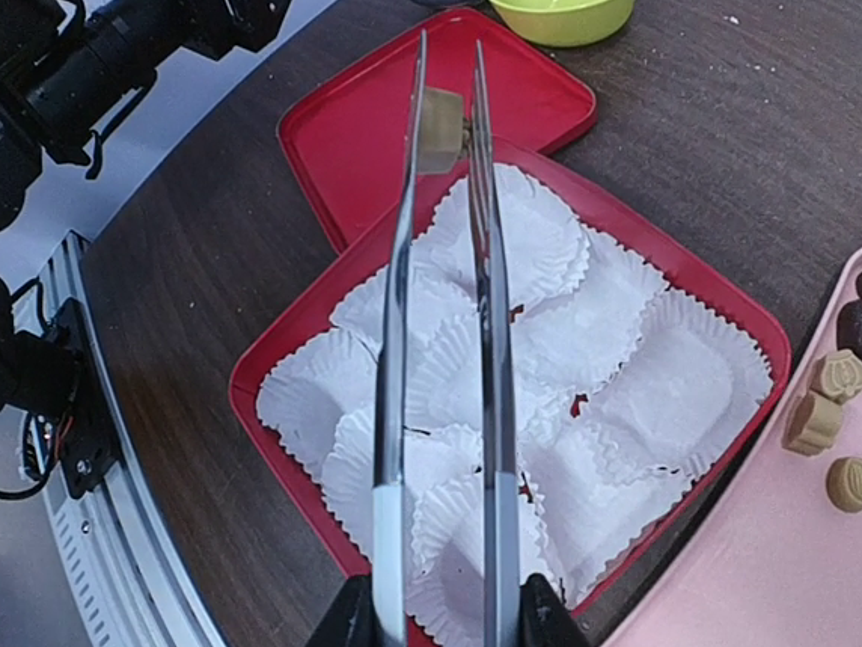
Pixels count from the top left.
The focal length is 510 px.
Suppose someone pokes the pink tray at pixel (x=788, y=590) so it slides left in the picture; does it go toward the centre or away from the centre of the frame?
toward the centre
Does hugging the right side of the frame give less or more clearance from the pink tray at pixel (x=788, y=590) than hugging the left side?
less
